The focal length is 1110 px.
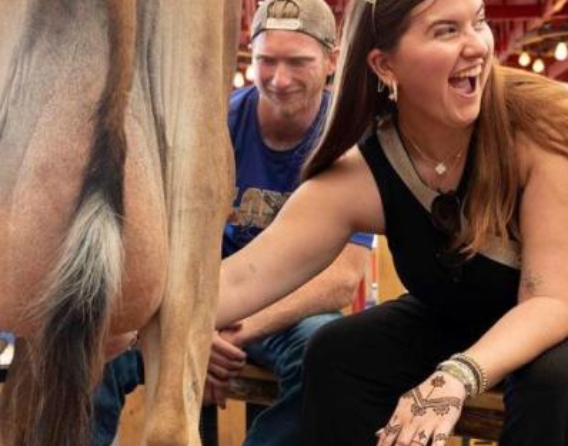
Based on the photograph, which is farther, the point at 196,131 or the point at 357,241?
the point at 357,241

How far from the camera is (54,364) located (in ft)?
4.98

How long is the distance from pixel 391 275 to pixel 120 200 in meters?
3.76

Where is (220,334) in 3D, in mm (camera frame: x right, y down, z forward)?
(-160, 281, 2782)

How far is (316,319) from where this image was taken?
10.1 feet

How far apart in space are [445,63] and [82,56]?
94 centimetres

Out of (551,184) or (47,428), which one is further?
(551,184)

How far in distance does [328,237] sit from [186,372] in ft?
3.17

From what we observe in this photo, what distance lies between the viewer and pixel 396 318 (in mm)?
2565

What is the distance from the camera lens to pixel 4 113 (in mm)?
1585

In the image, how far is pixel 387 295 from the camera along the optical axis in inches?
206

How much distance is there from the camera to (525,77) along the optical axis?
7.95 ft

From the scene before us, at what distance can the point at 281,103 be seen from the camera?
3.17 meters

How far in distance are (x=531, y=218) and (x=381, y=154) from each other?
0.40 m

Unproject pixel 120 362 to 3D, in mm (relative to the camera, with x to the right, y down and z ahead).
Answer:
(-453, 389, 3066)

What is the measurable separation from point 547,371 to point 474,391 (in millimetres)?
164

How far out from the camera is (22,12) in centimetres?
160

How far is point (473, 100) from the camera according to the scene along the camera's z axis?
2299mm

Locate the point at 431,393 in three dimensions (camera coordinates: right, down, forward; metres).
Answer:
(0.27, 0.32, 2.01)

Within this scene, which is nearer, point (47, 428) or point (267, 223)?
point (47, 428)

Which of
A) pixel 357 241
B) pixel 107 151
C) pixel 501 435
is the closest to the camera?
pixel 107 151

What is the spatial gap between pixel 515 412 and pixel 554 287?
0.89ft

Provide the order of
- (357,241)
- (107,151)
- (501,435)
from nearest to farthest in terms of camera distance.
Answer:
(107,151), (501,435), (357,241)
